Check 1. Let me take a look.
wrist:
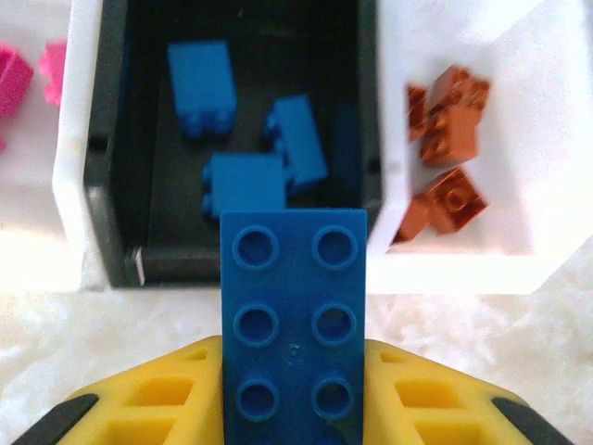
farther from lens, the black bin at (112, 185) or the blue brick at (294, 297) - The black bin.
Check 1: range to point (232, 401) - 2.8 inches.
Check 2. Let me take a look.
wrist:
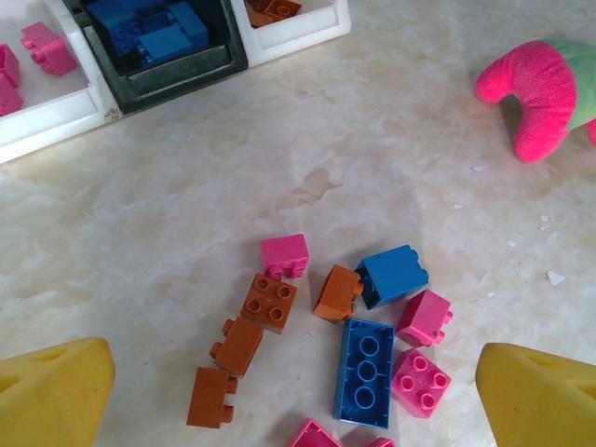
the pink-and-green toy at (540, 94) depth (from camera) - 12.7 inches.
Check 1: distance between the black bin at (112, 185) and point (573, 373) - 12.4 inches.
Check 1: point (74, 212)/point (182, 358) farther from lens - Point (74, 212).
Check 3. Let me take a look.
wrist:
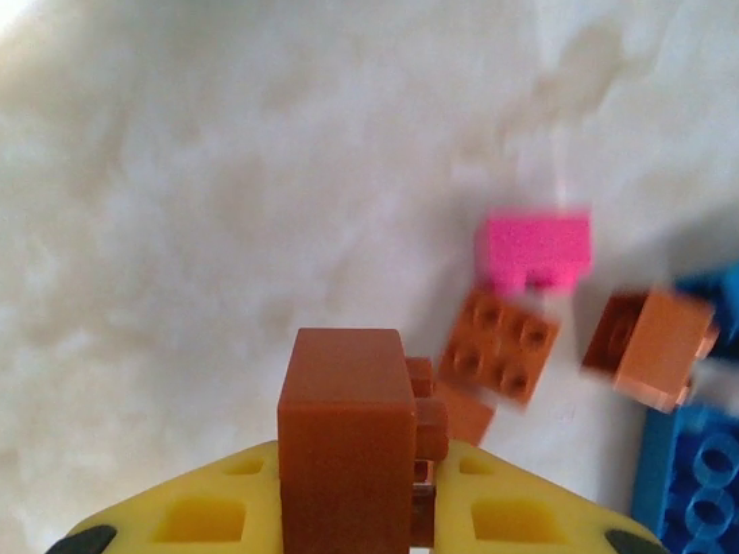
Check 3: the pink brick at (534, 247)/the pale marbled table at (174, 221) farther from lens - The pale marbled table.
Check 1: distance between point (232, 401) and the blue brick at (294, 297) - 0.9 inches.
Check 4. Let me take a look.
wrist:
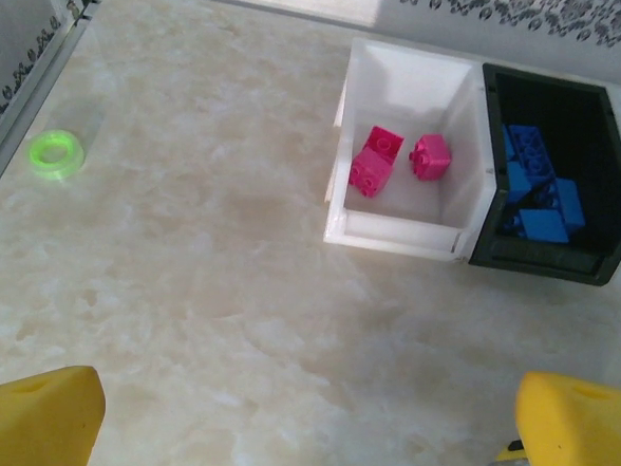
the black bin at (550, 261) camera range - 13.5 inches.
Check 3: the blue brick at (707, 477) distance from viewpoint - 6.6 inches.
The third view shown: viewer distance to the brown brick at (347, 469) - 2.9 inches.
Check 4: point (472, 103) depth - 14.3 inches.
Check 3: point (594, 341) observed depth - 7.5 inches.
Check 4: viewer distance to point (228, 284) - 13.1 inches.
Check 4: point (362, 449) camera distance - 11.4 inches.
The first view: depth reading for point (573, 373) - 10.0 inches.
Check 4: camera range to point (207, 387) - 11.6 inches.
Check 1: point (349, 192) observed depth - 6.8 inches.
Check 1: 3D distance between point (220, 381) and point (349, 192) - 4.7 inches.
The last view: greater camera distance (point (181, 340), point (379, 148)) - Point (379, 148).
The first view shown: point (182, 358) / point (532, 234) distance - 8.5 inches.
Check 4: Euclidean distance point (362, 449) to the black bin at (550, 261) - 8.4 inches.
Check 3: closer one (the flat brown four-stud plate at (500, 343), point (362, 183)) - The flat brown four-stud plate at (500, 343).
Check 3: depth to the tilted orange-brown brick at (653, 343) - 6.3 inches.
